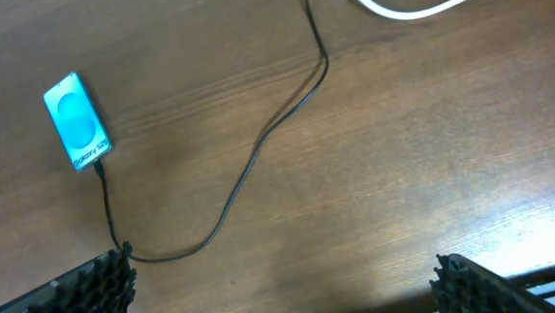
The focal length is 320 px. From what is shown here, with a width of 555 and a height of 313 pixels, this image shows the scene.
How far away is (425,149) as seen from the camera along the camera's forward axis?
37.7 centimetres

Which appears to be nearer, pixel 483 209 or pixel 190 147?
pixel 483 209

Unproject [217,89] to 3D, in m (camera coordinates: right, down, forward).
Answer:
(-0.085, -0.094, 0.444)

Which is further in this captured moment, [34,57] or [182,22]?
[34,57]

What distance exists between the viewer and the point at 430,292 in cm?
35.3

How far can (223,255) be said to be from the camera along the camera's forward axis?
406 mm

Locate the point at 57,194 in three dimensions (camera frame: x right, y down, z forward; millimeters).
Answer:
(-328, 56, 470)

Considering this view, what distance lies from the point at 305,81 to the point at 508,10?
267mm

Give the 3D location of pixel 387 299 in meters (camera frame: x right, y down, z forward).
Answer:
(0.128, 0.165, 0.361)

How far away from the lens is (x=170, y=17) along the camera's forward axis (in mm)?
480

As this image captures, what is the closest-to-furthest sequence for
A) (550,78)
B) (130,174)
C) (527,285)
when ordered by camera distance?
(527,285) → (550,78) → (130,174)

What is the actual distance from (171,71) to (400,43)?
1.057ft

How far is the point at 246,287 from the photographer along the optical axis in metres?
0.394

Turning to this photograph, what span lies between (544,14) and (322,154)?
1.053 ft

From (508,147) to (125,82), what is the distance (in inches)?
20.64

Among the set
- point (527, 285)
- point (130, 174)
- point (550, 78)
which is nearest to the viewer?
point (527, 285)

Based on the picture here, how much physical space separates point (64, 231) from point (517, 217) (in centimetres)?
59.2

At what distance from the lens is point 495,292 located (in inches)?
2.73

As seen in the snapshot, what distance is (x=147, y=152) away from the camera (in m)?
0.450

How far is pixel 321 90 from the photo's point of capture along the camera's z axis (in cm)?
41.4

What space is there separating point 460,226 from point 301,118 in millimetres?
228

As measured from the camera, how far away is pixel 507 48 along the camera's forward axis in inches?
14.82
